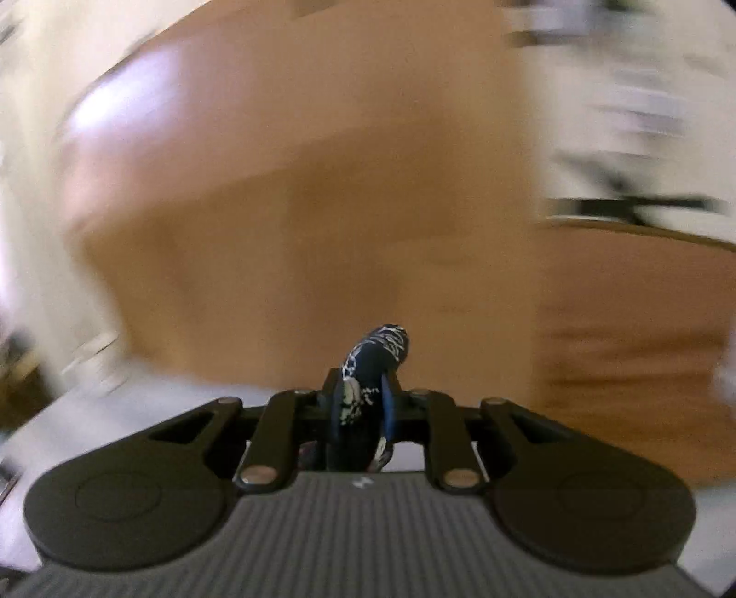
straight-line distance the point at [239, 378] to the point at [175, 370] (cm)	14.3
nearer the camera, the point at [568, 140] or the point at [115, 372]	point at [568, 140]
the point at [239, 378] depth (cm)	51.7
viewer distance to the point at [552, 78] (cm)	25.0
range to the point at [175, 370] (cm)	54.1
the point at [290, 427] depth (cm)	7.4
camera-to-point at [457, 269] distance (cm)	36.7
